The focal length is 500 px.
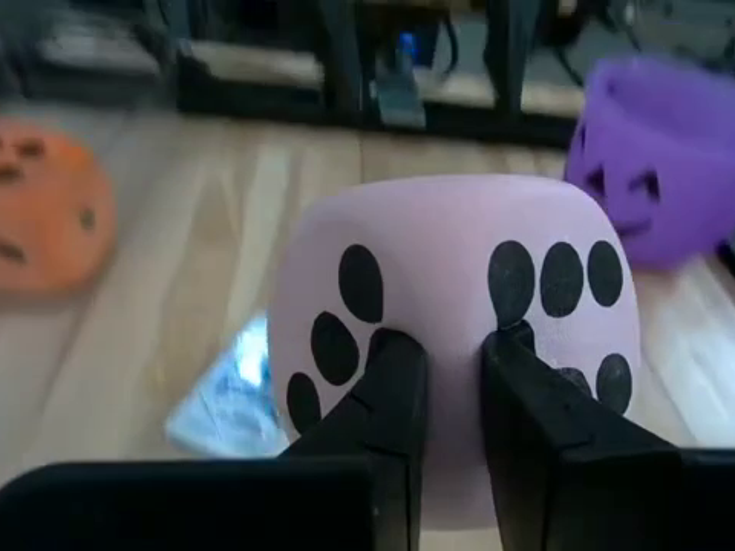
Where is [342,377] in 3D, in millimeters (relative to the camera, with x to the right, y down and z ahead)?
(-6, 24, 117)

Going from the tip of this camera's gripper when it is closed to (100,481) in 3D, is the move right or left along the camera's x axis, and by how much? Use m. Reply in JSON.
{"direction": "left", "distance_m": 0.038}

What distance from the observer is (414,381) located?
79 millimetres

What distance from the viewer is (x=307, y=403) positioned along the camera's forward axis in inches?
5.12

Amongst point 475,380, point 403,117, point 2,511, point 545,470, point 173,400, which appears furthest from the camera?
point 403,117

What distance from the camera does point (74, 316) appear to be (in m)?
0.34

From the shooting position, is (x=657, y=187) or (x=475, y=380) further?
(x=657, y=187)

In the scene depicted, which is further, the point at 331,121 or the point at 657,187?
the point at 331,121

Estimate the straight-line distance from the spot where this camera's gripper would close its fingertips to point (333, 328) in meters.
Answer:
0.03

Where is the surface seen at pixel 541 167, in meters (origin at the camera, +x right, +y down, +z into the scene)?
(0.196, -0.121, 0.544)

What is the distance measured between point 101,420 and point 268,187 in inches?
9.63

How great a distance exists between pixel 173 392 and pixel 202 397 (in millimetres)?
32

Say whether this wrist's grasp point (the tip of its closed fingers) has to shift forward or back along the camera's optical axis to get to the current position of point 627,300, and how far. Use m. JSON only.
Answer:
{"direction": "forward", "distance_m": 0.023}

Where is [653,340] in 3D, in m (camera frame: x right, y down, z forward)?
(0.226, 0.052, 0.375)

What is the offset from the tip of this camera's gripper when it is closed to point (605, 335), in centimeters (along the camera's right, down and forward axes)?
(4.1, -0.2, 1.5)

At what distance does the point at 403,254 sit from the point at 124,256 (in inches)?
13.55

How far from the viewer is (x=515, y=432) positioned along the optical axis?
2.88 inches

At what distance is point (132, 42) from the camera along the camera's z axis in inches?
18.89

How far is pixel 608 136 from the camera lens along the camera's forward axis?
1.230 ft

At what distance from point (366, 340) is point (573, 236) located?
56mm

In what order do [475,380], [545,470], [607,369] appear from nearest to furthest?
[545,470], [475,380], [607,369]

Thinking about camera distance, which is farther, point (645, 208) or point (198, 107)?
point (198, 107)

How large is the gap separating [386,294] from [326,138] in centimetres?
46.5

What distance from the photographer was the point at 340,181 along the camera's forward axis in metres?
0.48

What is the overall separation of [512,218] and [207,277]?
0.31 meters

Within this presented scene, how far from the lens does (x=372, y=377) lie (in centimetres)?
8.1

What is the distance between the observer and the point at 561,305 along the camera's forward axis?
113 millimetres
